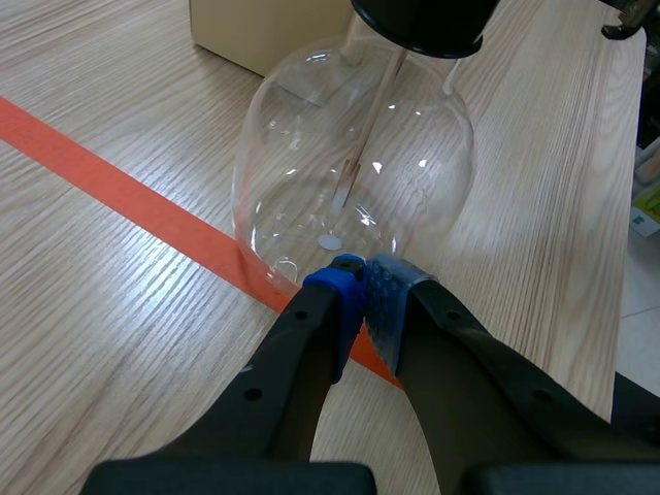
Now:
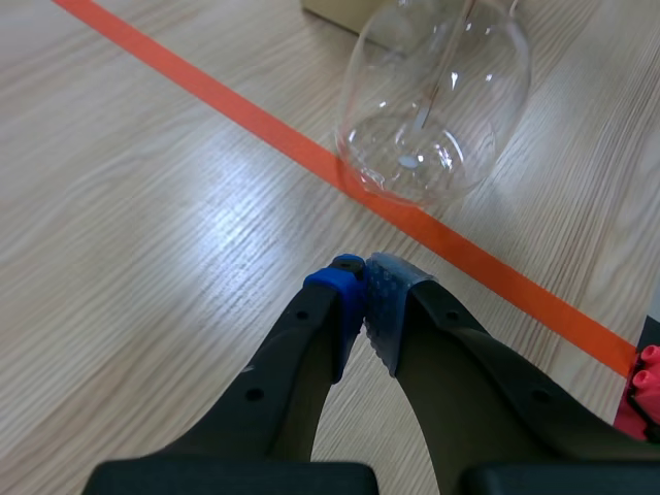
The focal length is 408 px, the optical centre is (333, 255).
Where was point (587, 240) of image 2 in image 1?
[538, 326]
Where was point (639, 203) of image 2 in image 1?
[585, 272]
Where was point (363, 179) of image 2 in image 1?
[270, 276]
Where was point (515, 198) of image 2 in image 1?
[456, 280]
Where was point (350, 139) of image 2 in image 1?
[253, 218]
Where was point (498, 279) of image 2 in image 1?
hidden
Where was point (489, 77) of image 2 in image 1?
[424, 163]
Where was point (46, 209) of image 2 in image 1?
out of view
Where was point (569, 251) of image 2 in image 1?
[521, 342]
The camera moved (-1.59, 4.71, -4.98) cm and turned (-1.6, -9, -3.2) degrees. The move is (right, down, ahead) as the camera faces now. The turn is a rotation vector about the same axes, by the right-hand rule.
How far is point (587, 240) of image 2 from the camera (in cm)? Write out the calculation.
Same point in image 1: (538, 326)
Lens distortion: small
With the camera's turn undone = (538, 326) rotated by (1.6, 9, 3.2) degrees = (620, 335)
Disparity in y = 335 - 240 = 95 px
Pixels from centre = 335 - 255 = 80 px
Depth = (focal length · move down - pixels from centre · move ahead) / disparity = (408 · 4.71 - 80 · (-4.98)) / 95 = (1921.68 - (-398.4)) / 95 = 2320.08 / 95 = 24.4 cm
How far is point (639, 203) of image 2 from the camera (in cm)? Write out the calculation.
Same point in image 1: (585, 272)
Lens distortion: small
With the camera's turn undone = (585, 272) rotated by (1.6, 9, 3.2) degrees = (682, 280)
Disparity in y = 280 - 203 = 77 px
Pixels from centre = 280 - 255 = 25 px
Depth = (focal length · move down - pixels from centre · move ahead) / disparity = (408 · 4.71 - 25 · (-4.98)) / 77 = (1921.68 - (-124.5)) / 77 = 2046.18 / 77 = 26.6 cm
